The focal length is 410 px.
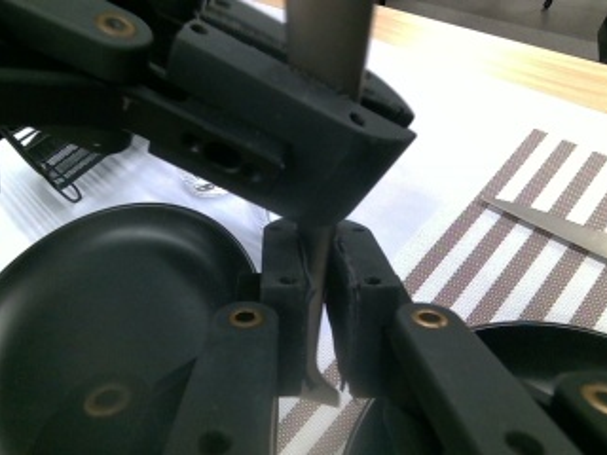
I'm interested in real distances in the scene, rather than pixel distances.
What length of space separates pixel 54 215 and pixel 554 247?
40.5 cm

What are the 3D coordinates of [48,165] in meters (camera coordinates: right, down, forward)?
(-0.238, -0.058, 0.369)

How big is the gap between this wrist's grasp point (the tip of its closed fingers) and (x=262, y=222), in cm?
21.6

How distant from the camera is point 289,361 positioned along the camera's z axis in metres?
0.08

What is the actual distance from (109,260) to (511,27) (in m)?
1.71

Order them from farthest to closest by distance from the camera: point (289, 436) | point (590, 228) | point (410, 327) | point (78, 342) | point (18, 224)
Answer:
point (18, 224)
point (590, 228)
point (78, 342)
point (289, 436)
point (410, 327)

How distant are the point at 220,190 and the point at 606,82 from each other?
37.4cm

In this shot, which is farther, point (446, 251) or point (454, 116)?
point (454, 116)

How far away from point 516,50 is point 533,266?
28.3 cm

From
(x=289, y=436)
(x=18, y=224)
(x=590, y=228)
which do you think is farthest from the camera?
(x=18, y=224)

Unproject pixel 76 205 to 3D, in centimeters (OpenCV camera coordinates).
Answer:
(-20.9, -2.0, 36.6)

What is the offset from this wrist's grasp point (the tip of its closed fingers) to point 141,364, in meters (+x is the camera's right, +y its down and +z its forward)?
(-0.104, 0.080, 0.140)

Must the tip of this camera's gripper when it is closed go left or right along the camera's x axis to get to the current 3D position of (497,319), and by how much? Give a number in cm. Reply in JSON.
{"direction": "right", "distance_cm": 11.8}

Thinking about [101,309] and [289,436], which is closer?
[289,436]

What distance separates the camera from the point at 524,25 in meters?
1.54

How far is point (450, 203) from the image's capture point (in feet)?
1.04

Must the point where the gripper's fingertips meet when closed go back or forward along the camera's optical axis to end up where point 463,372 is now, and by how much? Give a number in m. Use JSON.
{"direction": "back", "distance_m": 0.055}

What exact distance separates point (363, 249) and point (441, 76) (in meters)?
0.37

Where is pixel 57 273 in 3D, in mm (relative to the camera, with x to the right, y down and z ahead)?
(-183, 35, 296)

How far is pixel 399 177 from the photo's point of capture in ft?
1.11

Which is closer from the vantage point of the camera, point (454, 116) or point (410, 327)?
point (410, 327)

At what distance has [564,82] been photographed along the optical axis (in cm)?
41.0

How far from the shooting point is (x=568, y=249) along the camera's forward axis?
284 mm

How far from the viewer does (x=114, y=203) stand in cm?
36.2

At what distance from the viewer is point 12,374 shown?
0.26m

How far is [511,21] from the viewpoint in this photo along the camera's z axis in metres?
1.57

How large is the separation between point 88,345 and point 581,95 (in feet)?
1.53
